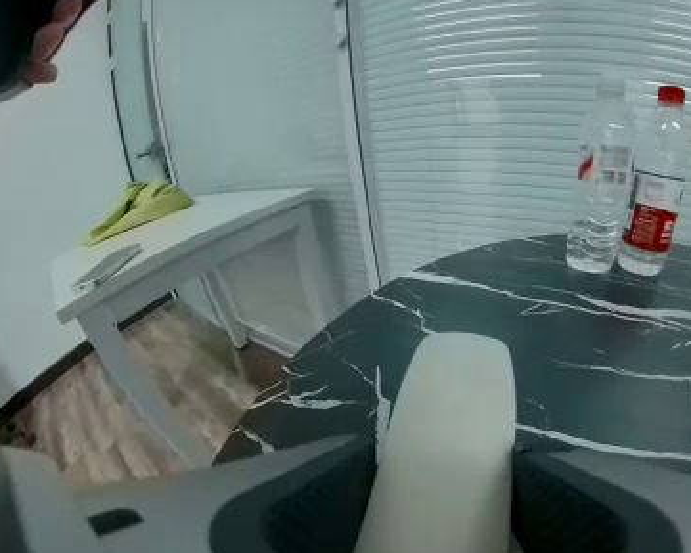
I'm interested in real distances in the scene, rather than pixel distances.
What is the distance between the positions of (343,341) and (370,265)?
1.714ft

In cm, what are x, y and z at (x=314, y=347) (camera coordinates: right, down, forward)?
(-2.7, 6.0, 24.8)

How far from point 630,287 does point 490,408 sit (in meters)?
0.275

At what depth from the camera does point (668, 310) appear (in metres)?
0.162

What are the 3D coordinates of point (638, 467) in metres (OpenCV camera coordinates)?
(0.077, 0.055, 0.042)

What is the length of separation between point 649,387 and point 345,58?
719 millimetres

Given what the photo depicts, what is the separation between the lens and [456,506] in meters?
0.079

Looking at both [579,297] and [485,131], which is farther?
[485,131]

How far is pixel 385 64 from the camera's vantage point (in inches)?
20.91

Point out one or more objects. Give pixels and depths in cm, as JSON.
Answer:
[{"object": "handset", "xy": [437, 504], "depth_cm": 8.1}]

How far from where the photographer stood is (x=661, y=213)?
18.6 centimetres

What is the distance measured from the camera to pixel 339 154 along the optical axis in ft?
2.264

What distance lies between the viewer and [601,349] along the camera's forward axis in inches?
6.22

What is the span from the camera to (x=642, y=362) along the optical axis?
13.2 centimetres

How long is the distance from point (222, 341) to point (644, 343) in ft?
5.941

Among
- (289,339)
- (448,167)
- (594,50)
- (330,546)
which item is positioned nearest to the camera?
(330,546)

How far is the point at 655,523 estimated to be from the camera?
2.4cm

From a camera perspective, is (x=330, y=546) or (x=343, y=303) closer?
(x=330, y=546)
